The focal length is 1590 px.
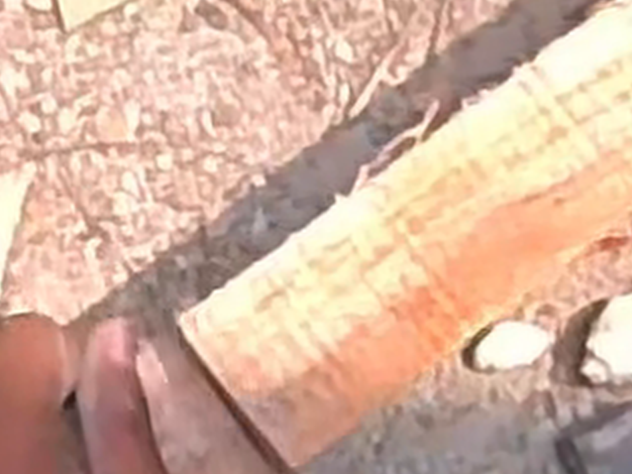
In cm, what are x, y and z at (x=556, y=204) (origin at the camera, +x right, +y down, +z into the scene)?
(7.2, -1.0, 48.2)

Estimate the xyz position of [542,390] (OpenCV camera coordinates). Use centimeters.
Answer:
(8.2, 5.6, 58.3)

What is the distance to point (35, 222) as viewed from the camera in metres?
0.581

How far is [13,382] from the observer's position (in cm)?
43.0

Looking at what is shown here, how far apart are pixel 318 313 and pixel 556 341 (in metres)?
0.145

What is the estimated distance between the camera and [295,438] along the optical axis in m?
0.466

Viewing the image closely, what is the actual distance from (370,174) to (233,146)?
0.125 m

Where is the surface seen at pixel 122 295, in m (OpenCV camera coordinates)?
(-0.070, 0.021, 0.574)

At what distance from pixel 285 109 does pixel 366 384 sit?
0.524 ft

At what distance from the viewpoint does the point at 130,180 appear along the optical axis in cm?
58.9

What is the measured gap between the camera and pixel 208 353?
46.7 centimetres

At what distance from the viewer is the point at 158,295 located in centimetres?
57.7

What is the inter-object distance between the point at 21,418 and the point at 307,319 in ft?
0.304

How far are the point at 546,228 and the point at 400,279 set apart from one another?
0.047 metres

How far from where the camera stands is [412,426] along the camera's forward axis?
0.579m

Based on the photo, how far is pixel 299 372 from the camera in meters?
0.468

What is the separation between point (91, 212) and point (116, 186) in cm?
1.3

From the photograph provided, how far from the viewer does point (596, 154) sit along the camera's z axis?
48.6 centimetres
